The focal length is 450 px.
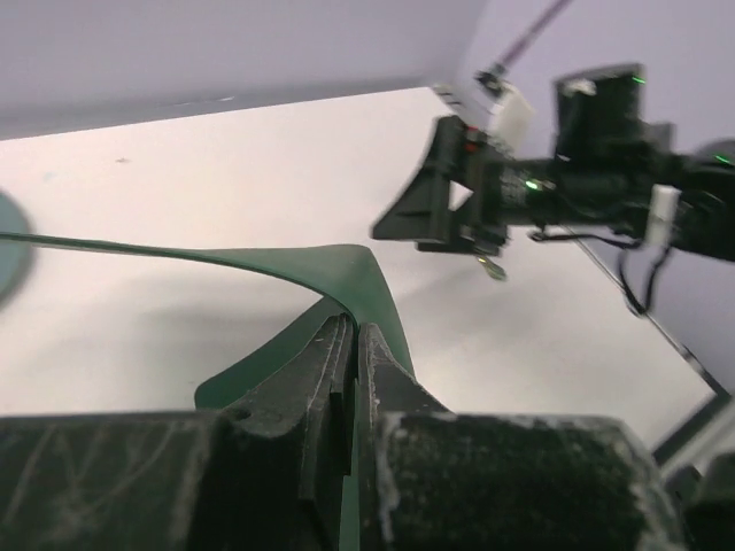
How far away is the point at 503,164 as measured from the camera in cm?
36.8

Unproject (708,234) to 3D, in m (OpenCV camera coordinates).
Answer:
(0.205, -0.028, 0.272)

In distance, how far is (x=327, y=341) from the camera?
0.387 ft

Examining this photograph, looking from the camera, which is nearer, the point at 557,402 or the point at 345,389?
the point at 345,389

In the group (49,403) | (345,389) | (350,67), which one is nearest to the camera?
(345,389)

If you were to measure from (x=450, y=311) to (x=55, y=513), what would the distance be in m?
0.557

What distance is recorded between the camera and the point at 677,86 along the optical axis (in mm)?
604

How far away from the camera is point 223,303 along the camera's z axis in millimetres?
497

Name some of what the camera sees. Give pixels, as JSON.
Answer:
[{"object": "placemat", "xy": [310, 266]}]

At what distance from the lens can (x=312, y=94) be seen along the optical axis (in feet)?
2.552

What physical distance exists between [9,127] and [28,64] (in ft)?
0.306

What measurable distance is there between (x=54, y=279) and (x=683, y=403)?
0.770 m

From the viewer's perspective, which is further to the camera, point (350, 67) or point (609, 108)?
point (350, 67)

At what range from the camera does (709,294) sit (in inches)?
25.38

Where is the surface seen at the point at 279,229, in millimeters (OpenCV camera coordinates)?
(-119, -65, 577)

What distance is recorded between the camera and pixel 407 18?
748mm

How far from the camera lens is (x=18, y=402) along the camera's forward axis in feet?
1.286

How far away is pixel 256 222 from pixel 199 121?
0.209 m
